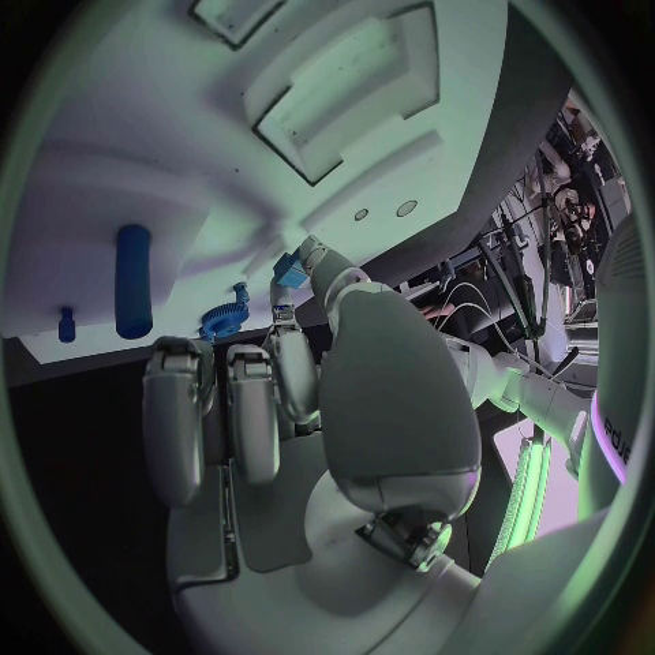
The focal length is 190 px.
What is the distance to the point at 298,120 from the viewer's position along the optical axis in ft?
0.205

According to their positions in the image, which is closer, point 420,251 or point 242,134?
point 242,134

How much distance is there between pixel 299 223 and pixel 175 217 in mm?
85

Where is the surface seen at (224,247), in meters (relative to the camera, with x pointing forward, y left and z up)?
(0.116, 0.070, 0.045)

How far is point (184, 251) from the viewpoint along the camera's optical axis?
0.319ft

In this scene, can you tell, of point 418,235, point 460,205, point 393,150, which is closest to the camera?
point 393,150

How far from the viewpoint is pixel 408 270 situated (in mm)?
438

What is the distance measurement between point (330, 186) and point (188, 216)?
0.088 m

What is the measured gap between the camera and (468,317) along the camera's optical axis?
3.575 feet

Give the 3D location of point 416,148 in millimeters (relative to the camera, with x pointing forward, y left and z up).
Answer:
(89, -62, 94)

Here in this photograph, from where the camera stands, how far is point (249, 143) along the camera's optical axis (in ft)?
0.206

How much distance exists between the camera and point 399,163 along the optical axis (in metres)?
0.096

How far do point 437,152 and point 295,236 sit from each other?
4.82 inches

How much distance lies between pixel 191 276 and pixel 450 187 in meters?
0.252

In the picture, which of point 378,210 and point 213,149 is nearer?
point 213,149

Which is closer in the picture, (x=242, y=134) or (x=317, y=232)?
(x=242, y=134)

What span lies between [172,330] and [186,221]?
15.8 cm

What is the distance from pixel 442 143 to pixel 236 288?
20.2 cm

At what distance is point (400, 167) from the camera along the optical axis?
0.322 feet

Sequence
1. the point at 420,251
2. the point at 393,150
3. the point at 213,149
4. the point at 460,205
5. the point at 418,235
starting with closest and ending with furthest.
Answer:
1. the point at 213,149
2. the point at 393,150
3. the point at 460,205
4. the point at 418,235
5. the point at 420,251

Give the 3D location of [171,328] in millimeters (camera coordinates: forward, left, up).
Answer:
(174, 179, -1)

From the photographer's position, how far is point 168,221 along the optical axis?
7.2 cm

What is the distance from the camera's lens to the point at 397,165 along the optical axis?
0.097 meters
